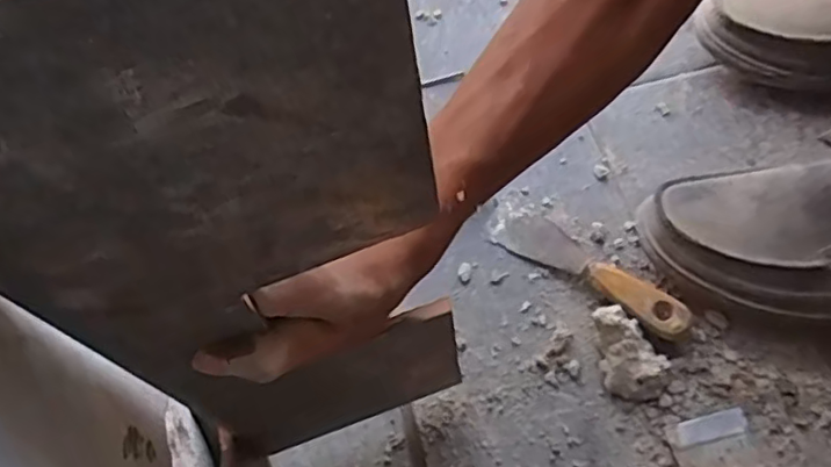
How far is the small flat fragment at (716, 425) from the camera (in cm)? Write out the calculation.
Opposite edges: (676, 436), (745, 418)
Actual size parallel to the image plane ≈ 4.8 cm
Size in the image = √((745 − 676)² + (436 − 418)²) = 71 px
Focal length ≈ 690 px
Depth = focal length × actual size / size in the image = 690 × 4.8 / 71 = 46.6 cm
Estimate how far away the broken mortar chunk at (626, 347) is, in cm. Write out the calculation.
Opposite edges: (621, 307), (621, 398)
Actual size parallel to the image plane ≈ 6.4 cm
Size in the image = 398 − 307 = 91 px
Depth = focal length × actual size / size in the image = 690 × 6.4 / 91 = 48.5 cm
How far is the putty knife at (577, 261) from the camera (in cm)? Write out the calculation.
Opposite edges: (502, 220), (690, 327)
Actual size parallel to the image plane ≈ 16.1 cm
Size in the image = √((690 − 502)² + (327 − 220)²) = 216 px
Depth = focal length × actual size / size in the image = 690 × 16.1 / 216 = 51.4 cm
